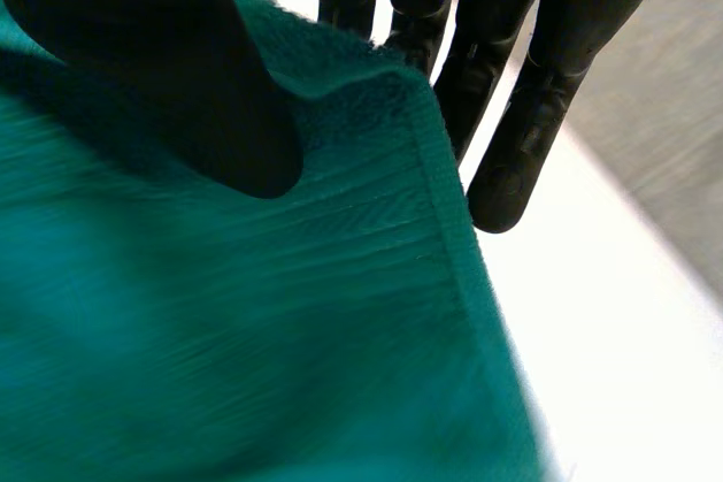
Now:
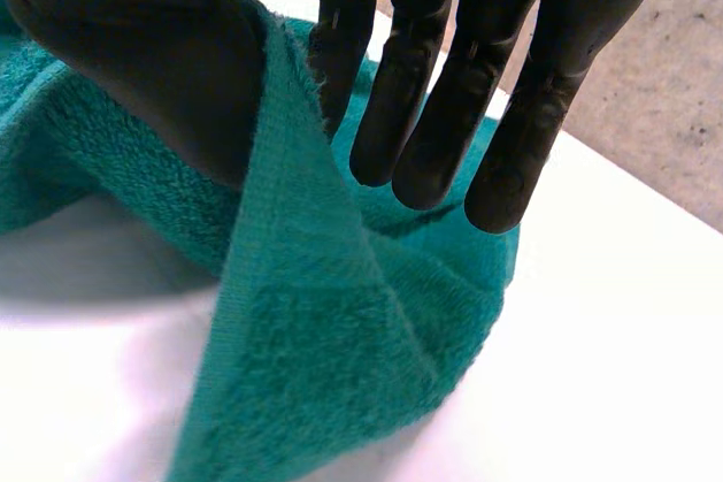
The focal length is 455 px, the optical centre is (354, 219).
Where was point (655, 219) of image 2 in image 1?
out of view
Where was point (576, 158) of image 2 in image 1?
[678, 285]
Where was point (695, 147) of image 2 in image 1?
out of view
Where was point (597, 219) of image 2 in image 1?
[681, 358]
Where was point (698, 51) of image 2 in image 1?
out of view
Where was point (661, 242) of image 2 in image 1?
out of view
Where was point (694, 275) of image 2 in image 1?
out of view
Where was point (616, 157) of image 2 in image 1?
out of view
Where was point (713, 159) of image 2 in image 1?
out of view
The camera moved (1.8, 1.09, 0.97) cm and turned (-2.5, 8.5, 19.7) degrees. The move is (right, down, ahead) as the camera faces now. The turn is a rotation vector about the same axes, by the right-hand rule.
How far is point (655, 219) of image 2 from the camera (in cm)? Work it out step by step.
Match in image 1: out of view, so can't triangulate
Estimated depth ≈ 47.0 cm
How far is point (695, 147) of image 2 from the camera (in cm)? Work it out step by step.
Match in image 1: out of view, so can't triangulate
Estimated depth ≈ 49.3 cm
